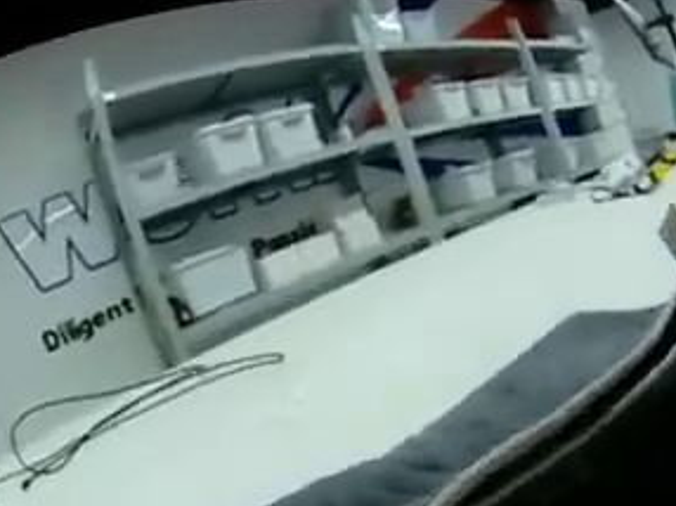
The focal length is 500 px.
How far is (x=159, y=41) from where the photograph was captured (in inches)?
110.43

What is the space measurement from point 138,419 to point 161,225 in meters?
2.163

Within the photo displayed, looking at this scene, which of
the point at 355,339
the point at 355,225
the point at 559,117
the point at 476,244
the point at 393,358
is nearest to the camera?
the point at 393,358

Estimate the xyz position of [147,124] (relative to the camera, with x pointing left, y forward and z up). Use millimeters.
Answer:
(1076, 2637, 751)

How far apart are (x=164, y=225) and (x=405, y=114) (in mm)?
1713

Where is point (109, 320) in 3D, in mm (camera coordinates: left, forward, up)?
(1222, 2462, -316)

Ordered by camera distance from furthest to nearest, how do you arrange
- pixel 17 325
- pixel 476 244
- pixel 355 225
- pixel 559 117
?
pixel 559 117
pixel 355 225
pixel 17 325
pixel 476 244

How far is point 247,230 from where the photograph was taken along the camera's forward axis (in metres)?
2.930

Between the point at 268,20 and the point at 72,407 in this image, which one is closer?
the point at 72,407

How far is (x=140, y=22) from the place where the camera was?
2.753 m

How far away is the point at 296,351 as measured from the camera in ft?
2.342

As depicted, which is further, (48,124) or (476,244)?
(48,124)

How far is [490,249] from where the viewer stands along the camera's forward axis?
38.58 inches

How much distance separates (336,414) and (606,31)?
6.441m

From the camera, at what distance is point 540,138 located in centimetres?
428.8

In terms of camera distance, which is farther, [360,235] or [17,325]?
[360,235]

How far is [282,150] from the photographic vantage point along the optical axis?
7.824 feet

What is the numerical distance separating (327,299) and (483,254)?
356mm

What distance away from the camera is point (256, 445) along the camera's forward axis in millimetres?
413

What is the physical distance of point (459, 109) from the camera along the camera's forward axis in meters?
3.101

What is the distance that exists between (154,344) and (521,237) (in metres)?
2.149

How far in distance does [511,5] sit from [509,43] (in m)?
1.707

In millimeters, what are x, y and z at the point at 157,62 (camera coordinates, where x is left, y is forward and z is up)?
(1113, 2781, 1186)
